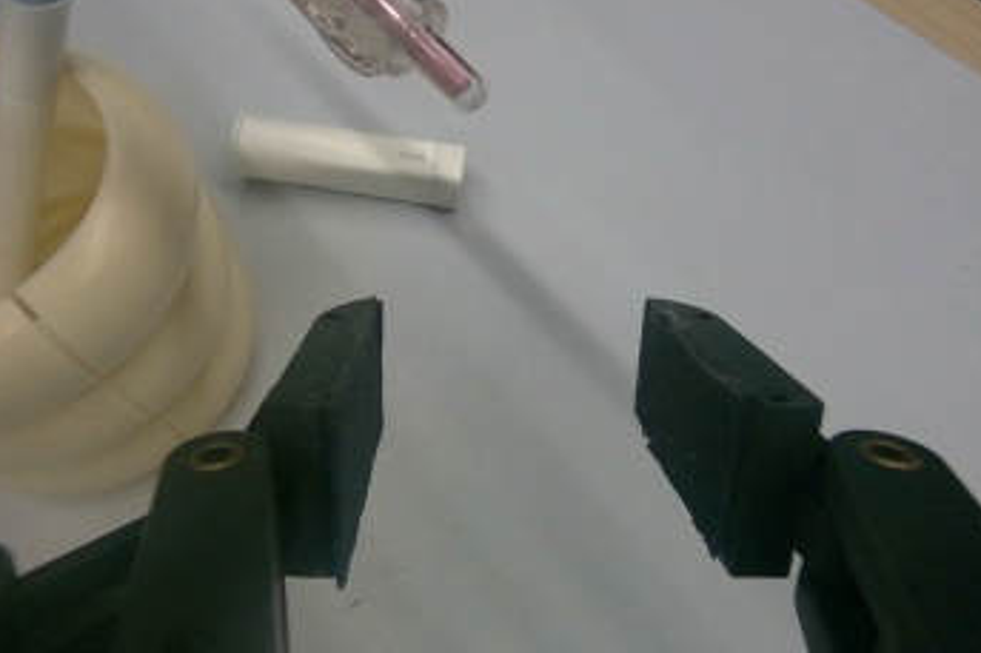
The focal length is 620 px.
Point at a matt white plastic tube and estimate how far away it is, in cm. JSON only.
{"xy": [340, 161], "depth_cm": 23.6}
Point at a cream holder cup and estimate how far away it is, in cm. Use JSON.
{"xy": [38, 392], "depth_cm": 12.6}
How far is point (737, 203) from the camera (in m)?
0.261
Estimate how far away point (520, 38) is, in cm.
29.6
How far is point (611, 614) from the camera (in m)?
0.192
